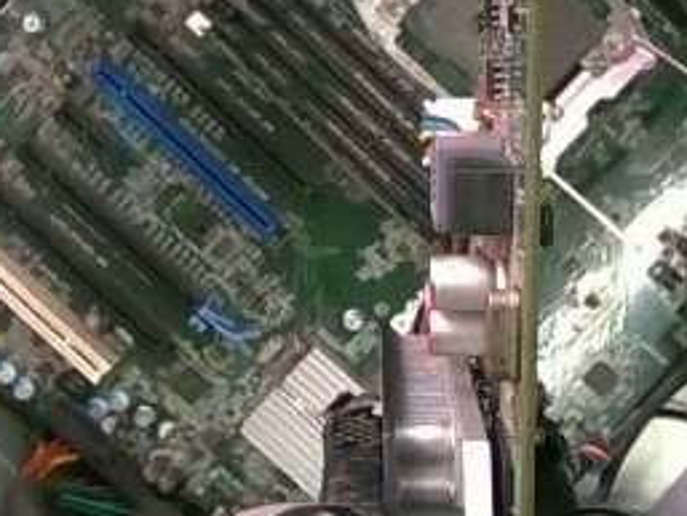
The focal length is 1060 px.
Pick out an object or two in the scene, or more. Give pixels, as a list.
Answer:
- gpu (517,38)

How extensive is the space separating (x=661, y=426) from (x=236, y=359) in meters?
0.169

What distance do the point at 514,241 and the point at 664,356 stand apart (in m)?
0.304

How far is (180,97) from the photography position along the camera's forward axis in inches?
15.53

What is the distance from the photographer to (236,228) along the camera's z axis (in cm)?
40.2

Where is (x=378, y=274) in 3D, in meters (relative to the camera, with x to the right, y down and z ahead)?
(0.014, 0.005, 0.404)

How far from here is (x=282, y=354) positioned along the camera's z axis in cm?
41.1

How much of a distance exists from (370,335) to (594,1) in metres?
0.152

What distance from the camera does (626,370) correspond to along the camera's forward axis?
409 millimetres

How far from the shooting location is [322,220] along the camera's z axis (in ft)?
1.317

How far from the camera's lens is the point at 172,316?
41.0cm

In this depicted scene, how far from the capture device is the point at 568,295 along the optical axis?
1.324ft

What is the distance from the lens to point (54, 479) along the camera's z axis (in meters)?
0.382

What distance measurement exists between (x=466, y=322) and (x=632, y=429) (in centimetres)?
29.1

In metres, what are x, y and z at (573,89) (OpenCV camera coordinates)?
(0.086, -0.063, 0.386)
